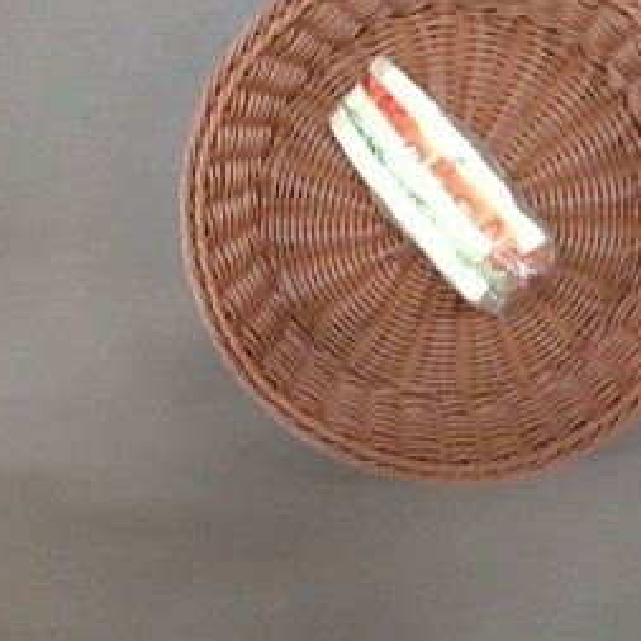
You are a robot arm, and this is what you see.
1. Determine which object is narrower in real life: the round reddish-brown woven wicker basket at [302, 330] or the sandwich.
sandwich
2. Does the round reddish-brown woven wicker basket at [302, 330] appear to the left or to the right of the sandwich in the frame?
left
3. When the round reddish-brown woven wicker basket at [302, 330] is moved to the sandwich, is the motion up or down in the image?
up
